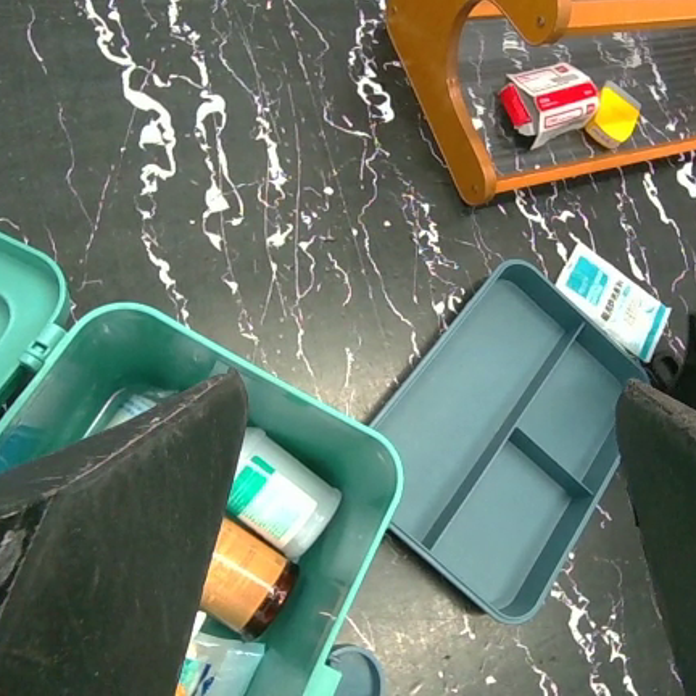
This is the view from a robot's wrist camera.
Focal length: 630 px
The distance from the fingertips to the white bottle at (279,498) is 9 inches.
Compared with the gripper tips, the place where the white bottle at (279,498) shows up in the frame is lower.
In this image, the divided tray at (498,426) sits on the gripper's right.
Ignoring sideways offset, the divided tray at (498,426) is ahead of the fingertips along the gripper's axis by 6 inches.
